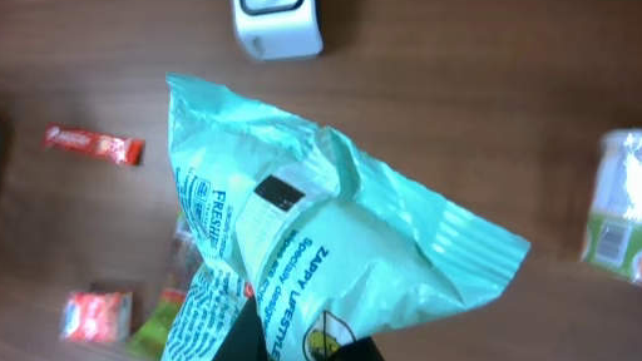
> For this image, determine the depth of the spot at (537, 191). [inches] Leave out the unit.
15.7
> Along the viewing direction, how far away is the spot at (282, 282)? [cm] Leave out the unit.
7.4
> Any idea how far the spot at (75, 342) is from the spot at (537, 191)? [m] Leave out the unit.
0.551
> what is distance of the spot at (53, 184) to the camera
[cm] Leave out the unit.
53.3
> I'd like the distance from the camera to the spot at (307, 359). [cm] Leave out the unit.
7.0
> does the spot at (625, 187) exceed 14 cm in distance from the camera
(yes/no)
yes
